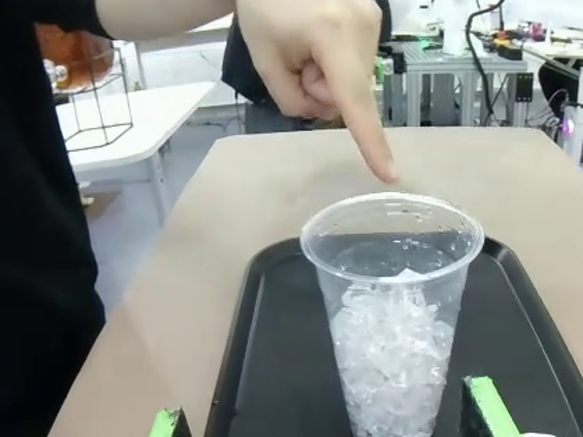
Pixel (166, 18) sits 363 mm from the camera.
Of the two, pixel (213, 131) and the iced cup near (394, 318), the one nearest the camera is the iced cup near (394, 318).
Taking depth into account, the iced cup near (394, 318) and pixel (166, 18) are 283 mm apart.
The estimated depth of pixel (298, 315) from the camera is 437 mm.
Of pixel (134, 416) and pixel (528, 203), the one farther from the camera is pixel (528, 203).
Of pixel (121, 203) and pixel (512, 274), the camera is closer to pixel (512, 274).
The 3D distance between pixel (528, 203) and pixel (213, 131) comes to 3461 mm.
